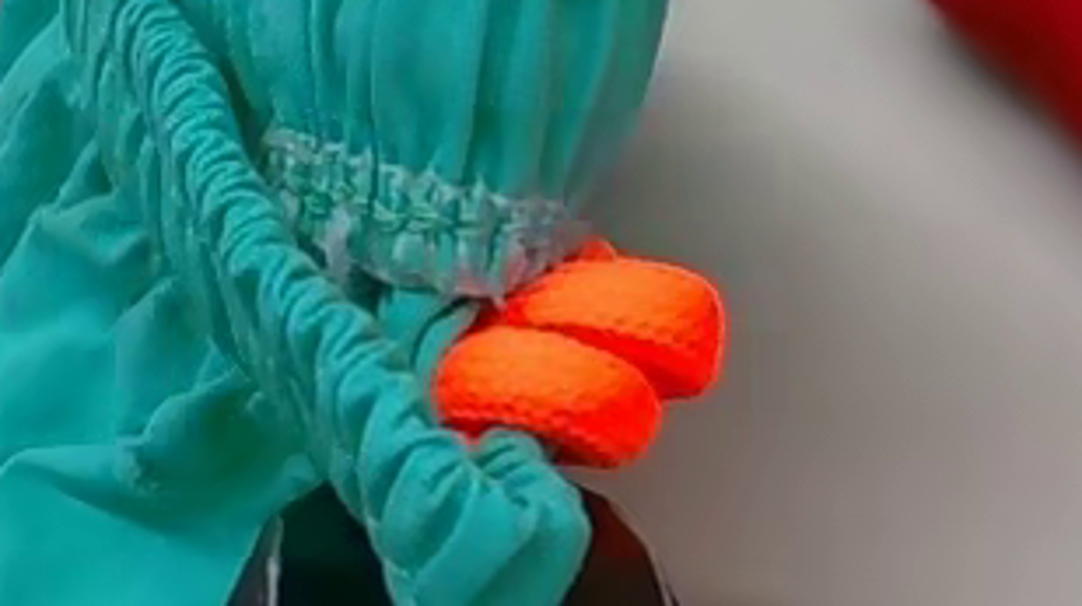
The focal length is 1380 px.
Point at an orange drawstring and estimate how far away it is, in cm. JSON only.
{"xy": [607, 338], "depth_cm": 7.4}
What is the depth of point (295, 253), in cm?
8.0
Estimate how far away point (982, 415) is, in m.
0.100
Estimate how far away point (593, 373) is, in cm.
7.2
